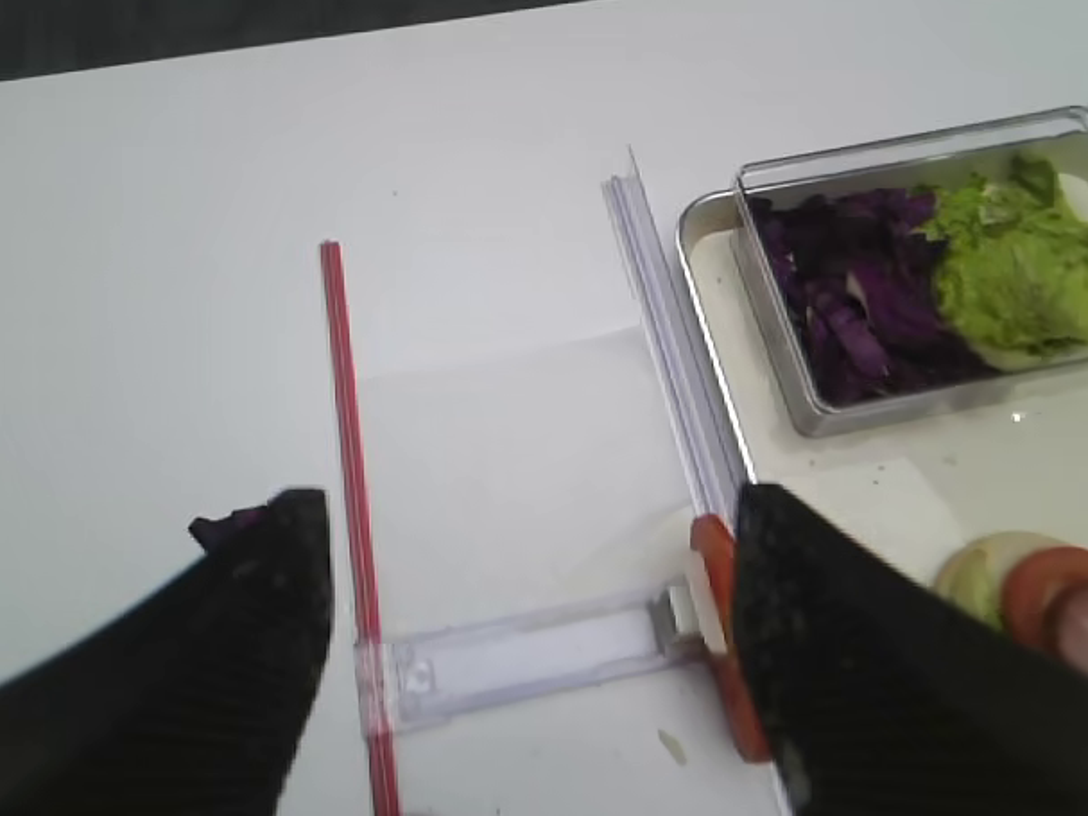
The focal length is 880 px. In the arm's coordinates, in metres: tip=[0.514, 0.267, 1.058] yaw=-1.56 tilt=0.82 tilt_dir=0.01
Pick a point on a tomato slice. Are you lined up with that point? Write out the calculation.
Tomato slice: at (1045, 574)
Going straight down, the gripper lands at: (526, 696)
Gap right in the picture ~ 0.219 m
Gap up in the picture ~ 0.043 m
Picture right, in the arm's axes = (cos(yaw), sin(yaw)) = (cos(-1.56), sin(-1.56)) = (0.011, -1.000)
Picture up, in the arm's axes = (-sin(yaw), cos(yaw)) = (1.000, 0.011)
Move = gap right * picture right + gap up * picture up = 0.219 * (0.011, -1.000) + 0.043 * (1.000, 0.011) = (0.045, -0.219) m
Target = tip + move = (0.514, 0.267) + (0.045, -0.219) = (0.559, 0.048) m
Distance to move = sqrt(0.045**2 + (-0.219)**2) = 0.224 m
Lined up (within 0.02 m)? 0.224 >= 0.02, so no
